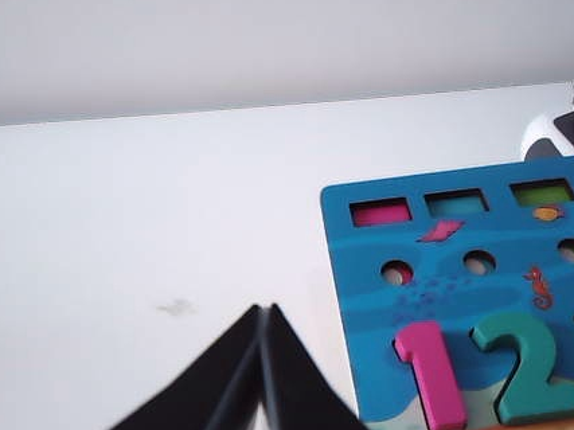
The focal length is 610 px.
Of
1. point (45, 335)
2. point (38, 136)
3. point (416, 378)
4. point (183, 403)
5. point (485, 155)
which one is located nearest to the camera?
point (183, 403)

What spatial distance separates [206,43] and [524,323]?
0.380 m

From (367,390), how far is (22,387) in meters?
0.150

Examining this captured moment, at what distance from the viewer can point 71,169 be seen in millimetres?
430

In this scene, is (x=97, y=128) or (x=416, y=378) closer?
(x=416, y=378)

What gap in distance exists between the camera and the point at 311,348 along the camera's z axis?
26.0 cm

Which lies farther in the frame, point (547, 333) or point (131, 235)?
point (131, 235)

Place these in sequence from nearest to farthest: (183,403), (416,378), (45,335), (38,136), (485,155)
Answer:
1. (183,403)
2. (416,378)
3. (45,335)
4. (485,155)
5. (38,136)

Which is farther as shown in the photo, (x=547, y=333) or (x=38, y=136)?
(x=38, y=136)

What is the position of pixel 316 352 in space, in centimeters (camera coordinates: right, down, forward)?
(1.3, 5.9, 25.8)

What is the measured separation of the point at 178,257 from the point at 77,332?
67mm

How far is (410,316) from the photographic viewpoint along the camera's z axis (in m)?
0.212

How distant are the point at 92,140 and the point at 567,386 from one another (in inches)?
15.34

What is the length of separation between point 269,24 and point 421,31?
0.129 metres

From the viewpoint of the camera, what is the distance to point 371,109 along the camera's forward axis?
0.496 meters

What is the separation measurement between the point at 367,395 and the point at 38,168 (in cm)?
32.7

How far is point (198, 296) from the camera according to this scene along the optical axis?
29.8 centimetres

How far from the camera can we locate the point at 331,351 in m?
0.259

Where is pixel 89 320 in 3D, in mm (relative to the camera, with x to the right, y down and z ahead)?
(-93, 50, 289)

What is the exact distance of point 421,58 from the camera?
532 millimetres

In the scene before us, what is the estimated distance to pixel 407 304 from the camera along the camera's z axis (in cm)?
21.6

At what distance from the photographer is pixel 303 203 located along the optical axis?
14.52 inches

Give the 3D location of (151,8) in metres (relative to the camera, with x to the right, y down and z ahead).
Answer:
(-0.106, -0.162, 0.486)
